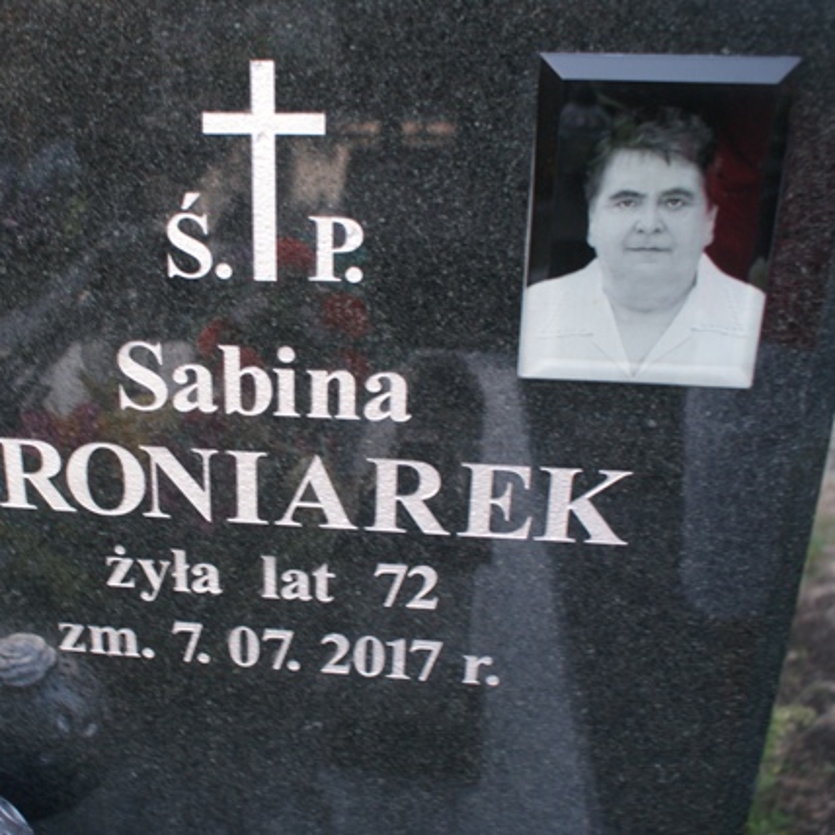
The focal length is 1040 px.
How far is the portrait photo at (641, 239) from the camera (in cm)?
57.2
